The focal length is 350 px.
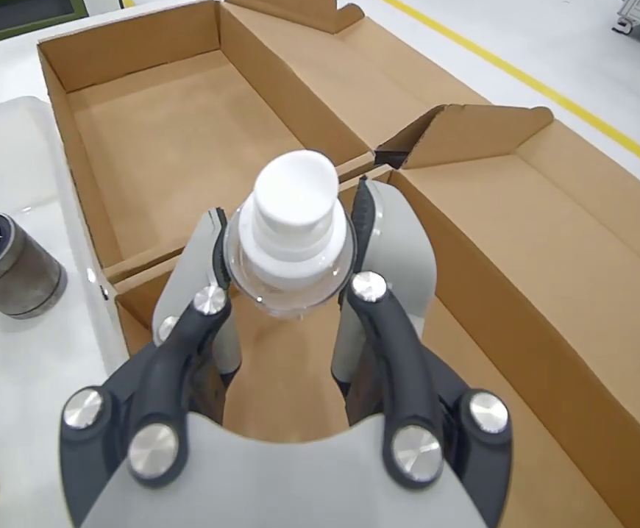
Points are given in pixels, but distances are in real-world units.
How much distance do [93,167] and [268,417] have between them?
28.7 cm

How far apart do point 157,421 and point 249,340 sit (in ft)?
0.67

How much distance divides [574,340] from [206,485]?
0.23 metres

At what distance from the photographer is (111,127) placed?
353 mm

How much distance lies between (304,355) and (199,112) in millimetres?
289

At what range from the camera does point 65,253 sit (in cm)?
28.6

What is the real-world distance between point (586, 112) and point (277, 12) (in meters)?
1.72

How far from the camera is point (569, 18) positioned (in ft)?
6.81

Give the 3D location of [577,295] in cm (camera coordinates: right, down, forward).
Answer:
(17.7, 2.2, 24.8)

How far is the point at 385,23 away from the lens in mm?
1720

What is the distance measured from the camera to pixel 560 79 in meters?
1.64

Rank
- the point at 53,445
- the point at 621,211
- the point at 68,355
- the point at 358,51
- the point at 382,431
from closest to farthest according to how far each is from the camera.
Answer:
the point at 382,431 → the point at 53,445 → the point at 68,355 → the point at 621,211 → the point at 358,51

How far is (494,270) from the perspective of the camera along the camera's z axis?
23.6cm

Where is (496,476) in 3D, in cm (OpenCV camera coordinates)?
(3.1, 3.8, 6.7)

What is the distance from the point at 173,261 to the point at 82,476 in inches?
6.53

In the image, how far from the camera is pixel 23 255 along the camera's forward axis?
221mm

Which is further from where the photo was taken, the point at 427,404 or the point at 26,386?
the point at 26,386

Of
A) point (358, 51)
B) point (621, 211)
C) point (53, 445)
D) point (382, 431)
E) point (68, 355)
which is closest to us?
point (382, 431)

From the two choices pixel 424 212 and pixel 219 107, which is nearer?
pixel 424 212

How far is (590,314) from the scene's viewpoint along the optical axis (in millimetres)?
239

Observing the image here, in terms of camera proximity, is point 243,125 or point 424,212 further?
point 243,125

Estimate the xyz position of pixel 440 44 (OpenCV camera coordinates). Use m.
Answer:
(0.623, -1.127, 1.673)

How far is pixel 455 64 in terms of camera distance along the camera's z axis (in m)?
1.58
